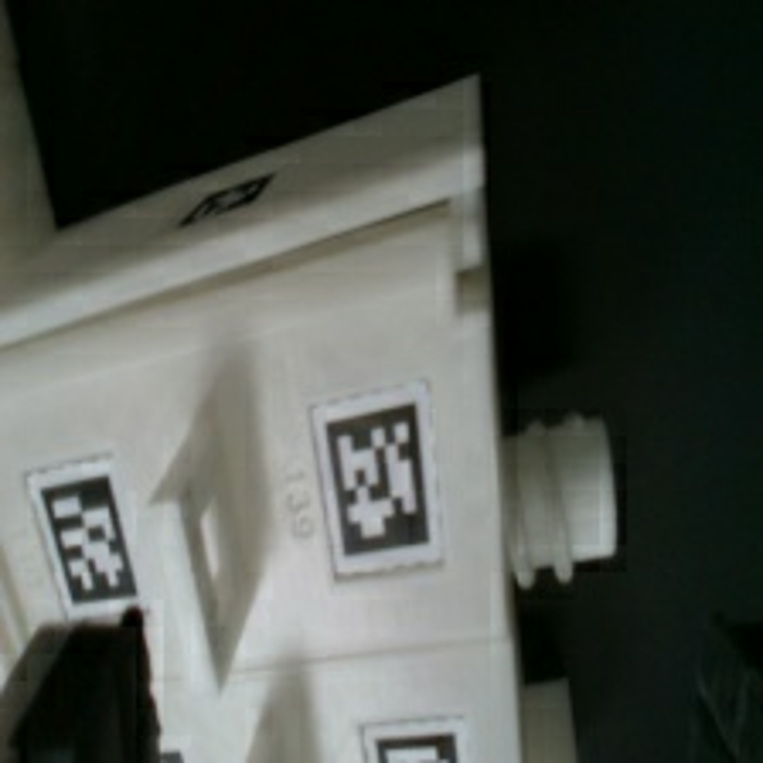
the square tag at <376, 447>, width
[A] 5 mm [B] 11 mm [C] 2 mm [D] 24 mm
D

